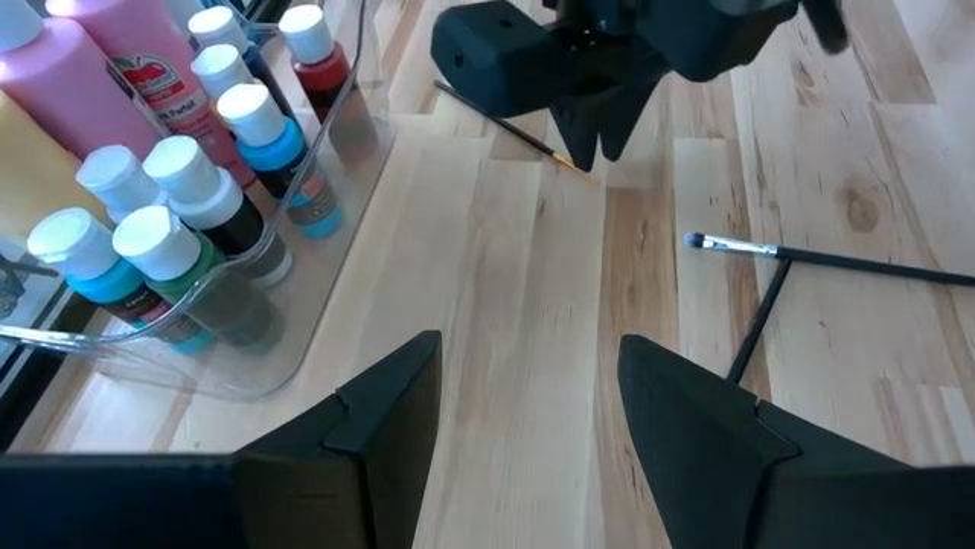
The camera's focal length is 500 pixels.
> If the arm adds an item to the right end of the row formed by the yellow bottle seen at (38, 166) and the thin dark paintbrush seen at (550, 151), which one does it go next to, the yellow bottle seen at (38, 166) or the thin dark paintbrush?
The thin dark paintbrush
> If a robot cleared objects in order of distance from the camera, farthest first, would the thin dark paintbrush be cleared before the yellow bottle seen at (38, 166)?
Yes
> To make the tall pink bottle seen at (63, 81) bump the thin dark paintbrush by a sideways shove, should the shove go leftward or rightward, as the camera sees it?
Rightward
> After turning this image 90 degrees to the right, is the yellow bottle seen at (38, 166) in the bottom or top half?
Top
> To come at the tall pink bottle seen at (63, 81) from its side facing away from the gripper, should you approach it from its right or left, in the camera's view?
Left
